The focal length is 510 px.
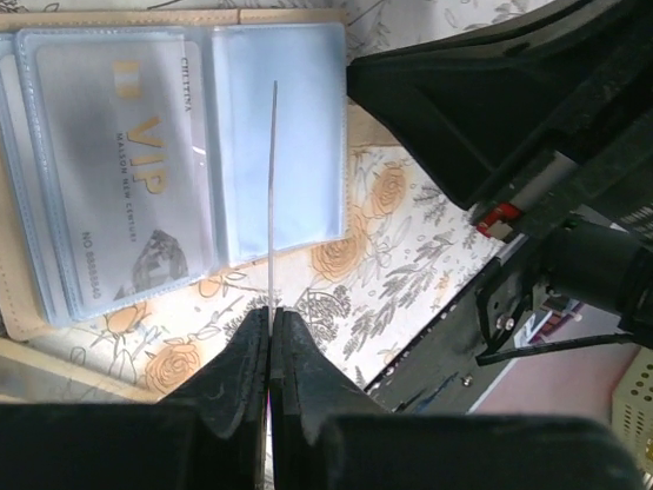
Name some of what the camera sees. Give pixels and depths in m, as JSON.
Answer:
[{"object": "wallet", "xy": [134, 171], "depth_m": 0.182}]

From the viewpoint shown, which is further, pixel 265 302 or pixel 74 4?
pixel 265 302

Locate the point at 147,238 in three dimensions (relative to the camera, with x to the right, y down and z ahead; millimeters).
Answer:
(-70, -3, 193)

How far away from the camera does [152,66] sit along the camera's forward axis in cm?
17.5

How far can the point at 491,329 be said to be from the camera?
1.308ft

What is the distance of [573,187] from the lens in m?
0.18

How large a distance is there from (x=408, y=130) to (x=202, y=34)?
0.09 metres

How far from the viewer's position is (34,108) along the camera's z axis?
0.15m

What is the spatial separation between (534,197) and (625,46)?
0.06 m

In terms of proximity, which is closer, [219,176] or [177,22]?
[177,22]

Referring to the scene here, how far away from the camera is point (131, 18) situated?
0.545 feet

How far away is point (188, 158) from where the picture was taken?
19.5 centimetres

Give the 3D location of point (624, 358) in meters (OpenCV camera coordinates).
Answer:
(0.396, 0.153, 0.706)

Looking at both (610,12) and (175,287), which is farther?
(175,287)

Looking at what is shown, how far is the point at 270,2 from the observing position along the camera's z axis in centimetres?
20.0

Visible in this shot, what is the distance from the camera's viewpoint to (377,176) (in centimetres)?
27.2

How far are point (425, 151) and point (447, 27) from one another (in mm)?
92

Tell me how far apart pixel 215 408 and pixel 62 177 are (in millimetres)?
126
